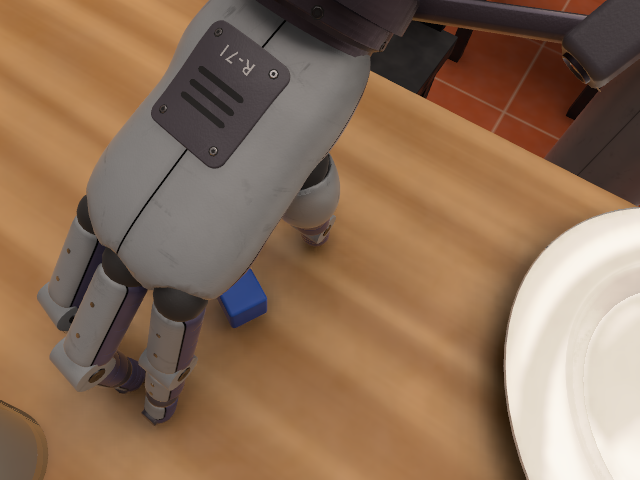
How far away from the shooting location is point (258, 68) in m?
0.149

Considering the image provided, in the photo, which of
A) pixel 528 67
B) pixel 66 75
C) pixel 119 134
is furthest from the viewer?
pixel 528 67

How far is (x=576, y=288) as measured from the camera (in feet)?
0.916

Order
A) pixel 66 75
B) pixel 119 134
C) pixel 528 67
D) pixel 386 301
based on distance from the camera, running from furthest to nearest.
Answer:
pixel 528 67 > pixel 66 75 > pixel 386 301 > pixel 119 134

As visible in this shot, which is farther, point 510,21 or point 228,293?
point 228,293

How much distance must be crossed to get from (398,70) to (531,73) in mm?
950

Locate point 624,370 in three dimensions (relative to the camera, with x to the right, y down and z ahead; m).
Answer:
(0.173, 0.074, 0.271)

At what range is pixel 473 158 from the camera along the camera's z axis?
341 millimetres

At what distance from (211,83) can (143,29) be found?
0.266 meters

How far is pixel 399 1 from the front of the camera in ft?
0.468

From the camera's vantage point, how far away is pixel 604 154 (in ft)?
2.329

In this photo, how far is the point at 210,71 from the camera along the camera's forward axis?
15.3 cm

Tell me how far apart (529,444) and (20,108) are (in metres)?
0.370

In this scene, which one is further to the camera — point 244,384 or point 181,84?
point 244,384

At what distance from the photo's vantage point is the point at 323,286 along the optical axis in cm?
28.3

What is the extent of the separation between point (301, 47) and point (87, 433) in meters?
0.207

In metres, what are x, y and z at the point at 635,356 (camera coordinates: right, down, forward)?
(0.182, 0.067, 0.276)

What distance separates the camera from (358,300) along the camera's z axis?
281mm

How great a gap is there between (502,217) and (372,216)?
8.9 centimetres

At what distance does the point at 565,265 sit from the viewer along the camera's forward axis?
0.284 metres

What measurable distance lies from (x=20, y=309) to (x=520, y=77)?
155.6 centimetres

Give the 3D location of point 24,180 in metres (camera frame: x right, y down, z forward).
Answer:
(-0.184, -0.037, 0.297)

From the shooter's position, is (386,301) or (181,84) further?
(386,301)
